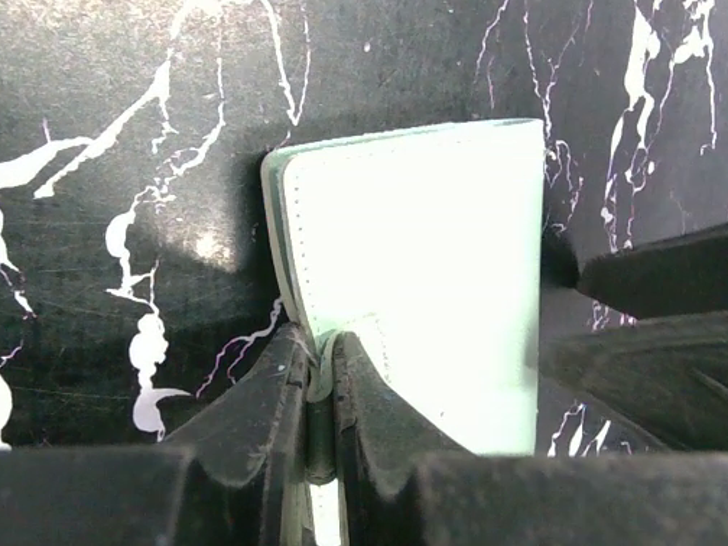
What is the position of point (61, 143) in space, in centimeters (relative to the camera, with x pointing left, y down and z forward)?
(5.8, -2.5, 11.6)

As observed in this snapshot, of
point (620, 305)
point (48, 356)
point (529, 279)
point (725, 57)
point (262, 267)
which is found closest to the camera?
point (48, 356)

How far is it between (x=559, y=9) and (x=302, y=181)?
108 millimetres

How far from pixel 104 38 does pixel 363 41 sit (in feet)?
0.20

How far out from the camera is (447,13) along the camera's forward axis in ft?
0.53

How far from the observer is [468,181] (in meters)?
0.15

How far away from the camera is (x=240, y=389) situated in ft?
0.34

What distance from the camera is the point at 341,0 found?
5.67 inches

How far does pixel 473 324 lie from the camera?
16.6 centimetres

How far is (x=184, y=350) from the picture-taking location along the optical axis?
0.14 meters

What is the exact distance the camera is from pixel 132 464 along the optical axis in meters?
0.03

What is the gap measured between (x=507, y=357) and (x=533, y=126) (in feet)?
0.21

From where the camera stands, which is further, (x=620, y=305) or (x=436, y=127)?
(x=620, y=305)

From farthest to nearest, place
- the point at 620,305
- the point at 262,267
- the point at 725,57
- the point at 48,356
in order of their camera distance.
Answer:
the point at 725,57 → the point at 620,305 → the point at 262,267 → the point at 48,356

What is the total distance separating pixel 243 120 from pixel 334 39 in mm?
30

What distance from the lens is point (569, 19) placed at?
19.1 cm

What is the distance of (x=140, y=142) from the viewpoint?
0.410ft

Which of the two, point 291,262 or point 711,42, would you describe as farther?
point 711,42

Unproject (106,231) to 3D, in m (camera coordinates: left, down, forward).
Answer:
(0.053, -0.009, 0.125)

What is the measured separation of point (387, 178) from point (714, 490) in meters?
0.11

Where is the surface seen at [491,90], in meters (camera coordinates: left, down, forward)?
(-0.036, -0.052, 0.179)

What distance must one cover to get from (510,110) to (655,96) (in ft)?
0.24

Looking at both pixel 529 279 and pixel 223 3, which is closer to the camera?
pixel 223 3
